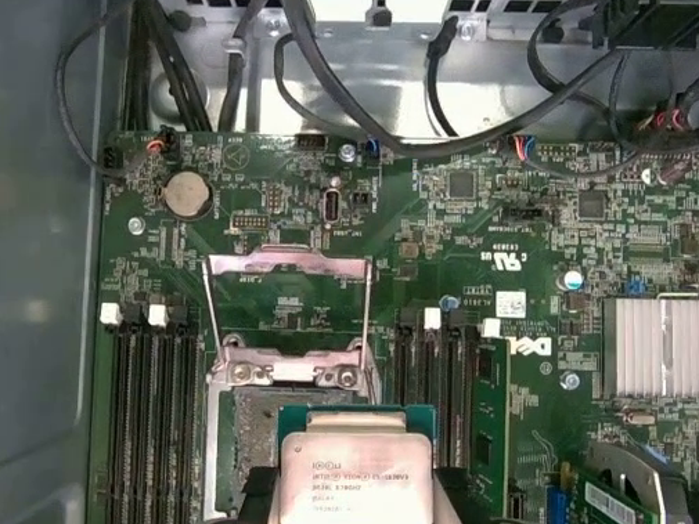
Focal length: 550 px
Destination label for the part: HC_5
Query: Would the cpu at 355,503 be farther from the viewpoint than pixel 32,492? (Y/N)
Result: N
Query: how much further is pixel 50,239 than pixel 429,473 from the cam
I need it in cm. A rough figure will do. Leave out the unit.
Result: 5
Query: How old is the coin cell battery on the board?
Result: The photo can't show the battery's age.
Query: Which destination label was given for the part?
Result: HC_5
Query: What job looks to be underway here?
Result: Installing or removing a CPU
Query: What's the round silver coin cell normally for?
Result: It keeps the board's clock and settings powered when the main power is off.
